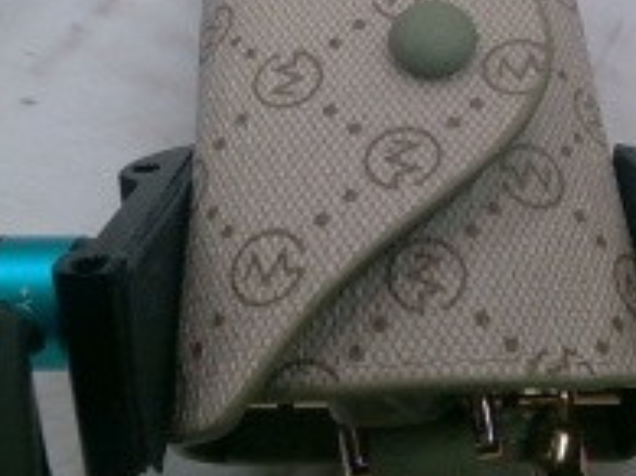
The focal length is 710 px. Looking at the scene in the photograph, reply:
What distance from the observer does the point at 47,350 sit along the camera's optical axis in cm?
7.6

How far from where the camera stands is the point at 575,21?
9.1cm

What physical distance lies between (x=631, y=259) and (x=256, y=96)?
0.046m

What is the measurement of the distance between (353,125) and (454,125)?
1.1cm

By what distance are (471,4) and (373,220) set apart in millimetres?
30

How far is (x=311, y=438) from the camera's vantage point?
85 mm

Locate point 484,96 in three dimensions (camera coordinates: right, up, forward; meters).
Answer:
(0.018, 0.015, 0.074)

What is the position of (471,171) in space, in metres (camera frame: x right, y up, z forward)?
(0.015, 0.007, 0.070)

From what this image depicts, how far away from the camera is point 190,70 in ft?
0.480

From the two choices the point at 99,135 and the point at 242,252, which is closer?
the point at 242,252

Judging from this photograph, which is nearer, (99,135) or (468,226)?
(468,226)

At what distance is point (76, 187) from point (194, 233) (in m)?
0.064

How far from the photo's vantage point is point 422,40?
75 mm

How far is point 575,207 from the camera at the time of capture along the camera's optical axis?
7.5cm

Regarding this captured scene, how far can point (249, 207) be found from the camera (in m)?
0.074

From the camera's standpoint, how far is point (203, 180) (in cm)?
7.9

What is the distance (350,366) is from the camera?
68mm

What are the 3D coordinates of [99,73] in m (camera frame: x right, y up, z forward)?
(-0.045, 0.035, 0.147)
